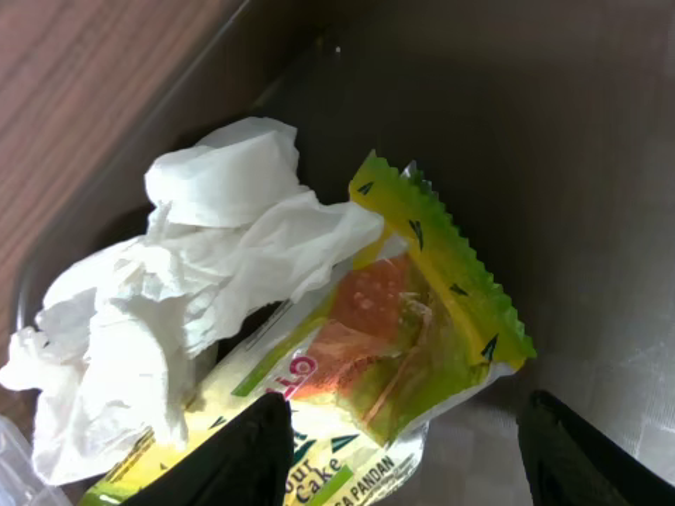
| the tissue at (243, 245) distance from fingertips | 0.049 metres |
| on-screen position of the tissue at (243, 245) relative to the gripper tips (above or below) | above |
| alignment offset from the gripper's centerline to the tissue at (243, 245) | left: 0.033 metres and up: 0.030 metres |
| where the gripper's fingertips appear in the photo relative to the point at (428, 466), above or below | above |
